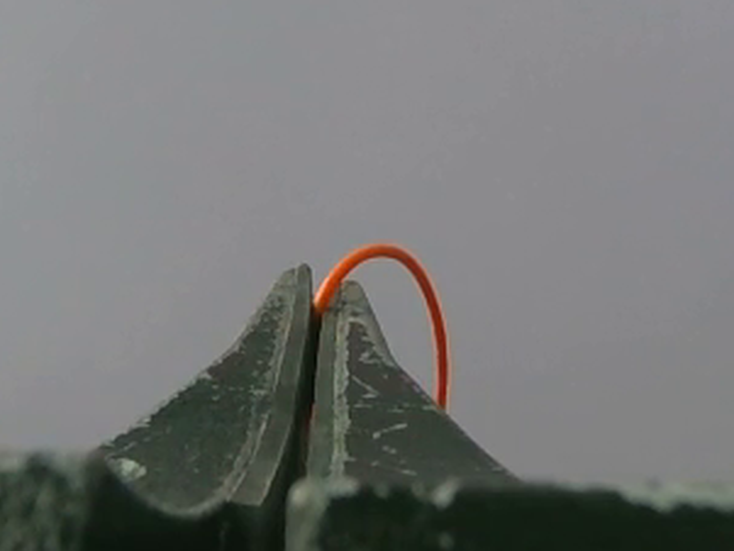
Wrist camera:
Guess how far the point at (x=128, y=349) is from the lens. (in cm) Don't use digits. Seventy centimetres.
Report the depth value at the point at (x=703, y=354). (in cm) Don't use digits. Eighty-two centimetres.
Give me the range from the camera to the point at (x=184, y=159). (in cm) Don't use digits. Seventy centimetres.
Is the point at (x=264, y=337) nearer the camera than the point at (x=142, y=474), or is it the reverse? The point at (x=142, y=474).
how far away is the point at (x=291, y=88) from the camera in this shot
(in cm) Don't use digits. Seventy-two centimetres.
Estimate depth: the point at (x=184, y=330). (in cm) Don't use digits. Seventy-one centimetres.
